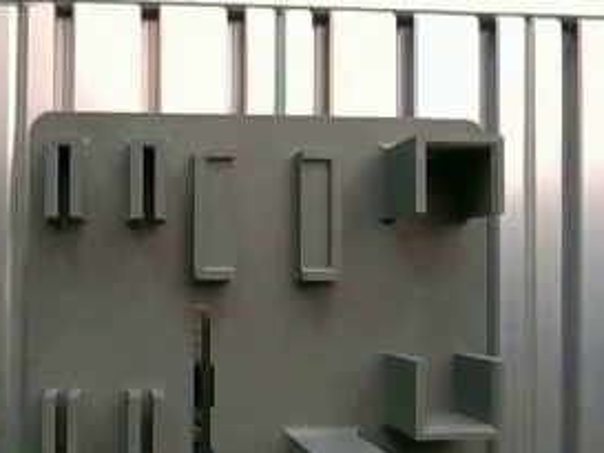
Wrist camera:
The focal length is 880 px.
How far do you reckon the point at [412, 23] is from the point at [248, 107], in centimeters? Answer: about 8.8 cm
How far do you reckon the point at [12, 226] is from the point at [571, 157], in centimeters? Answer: about 26.2 cm
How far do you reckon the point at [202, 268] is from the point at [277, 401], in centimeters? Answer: about 7.0 cm
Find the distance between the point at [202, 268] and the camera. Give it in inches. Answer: about 15.0 in
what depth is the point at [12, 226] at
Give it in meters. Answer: about 0.379 m
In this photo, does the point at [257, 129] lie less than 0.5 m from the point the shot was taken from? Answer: yes
